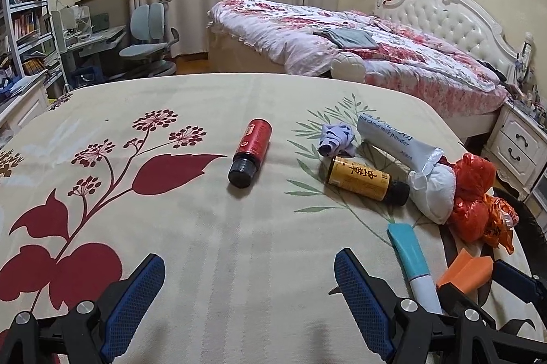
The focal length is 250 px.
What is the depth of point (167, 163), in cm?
22.1
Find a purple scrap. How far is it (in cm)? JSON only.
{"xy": [337, 138], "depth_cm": 21.1}
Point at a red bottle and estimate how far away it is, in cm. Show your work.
Position in the image: (252, 150)
Edges: (237, 148), (264, 159)
Size in pixels = √((264 − 237)² + (159 − 148)²) = 29 px
True size ≈ 2.3 cm
Distance from the camera = focal length × true size / size in pixels = 250 × 2.3 / 29 = 19.8 cm
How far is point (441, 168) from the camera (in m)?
0.163
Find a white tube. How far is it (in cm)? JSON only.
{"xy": [396, 142], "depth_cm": 19.3}
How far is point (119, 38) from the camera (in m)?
1.662
